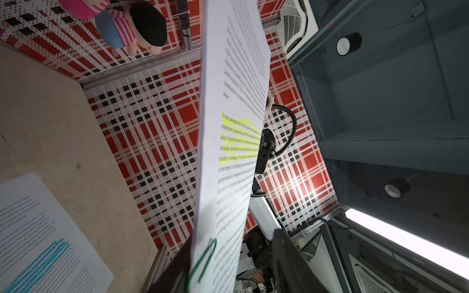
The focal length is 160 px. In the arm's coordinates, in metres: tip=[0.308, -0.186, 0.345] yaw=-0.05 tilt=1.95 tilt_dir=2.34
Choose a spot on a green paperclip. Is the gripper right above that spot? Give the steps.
Green paperclip: pixel (203, 261)
Where the gripper would land: (221, 248)
Offset right in the image ≈ -0.001 m
Offset up in the image ≈ -0.018 m
Image right, in the arm's axes = (cos(yaw), sin(yaw)) = (cos(-0.05), sin(-0.05)) = (0.999, -0.050)
Image up, in the arm's axes = (-sin(yaw), cos(yaw)) = (0.050, 0.999)
Move = offset right * image right + offset up * image up = -0.001 * (0.999, -0.050) + (-0.018) * (0.050, 0.999) = (-0.002, -0.018) m
Goal = tip + move = (0.308, -0.186) + (-0.002, -0.018) = (0.306, -0.204) m
Distance to move = sqrt((-0.002)^2 + (-0.018)^2) = 0.018 m
Lined up (within 0.02 m)? 0.018 < 0.02, so yes
